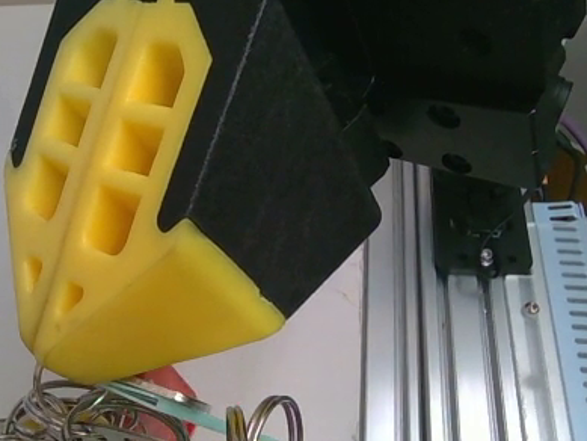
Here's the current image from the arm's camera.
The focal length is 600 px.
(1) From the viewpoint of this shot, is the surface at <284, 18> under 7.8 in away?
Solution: Yes.
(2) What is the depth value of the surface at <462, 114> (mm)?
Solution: Approx. 114 mm.
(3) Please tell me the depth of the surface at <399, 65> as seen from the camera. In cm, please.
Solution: Approx. 12 cm.
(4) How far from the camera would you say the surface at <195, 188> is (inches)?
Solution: Approx. 3 in.
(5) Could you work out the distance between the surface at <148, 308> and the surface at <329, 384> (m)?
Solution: Approx. 0.35 m.
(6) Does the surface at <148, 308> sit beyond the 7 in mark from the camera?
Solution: No.
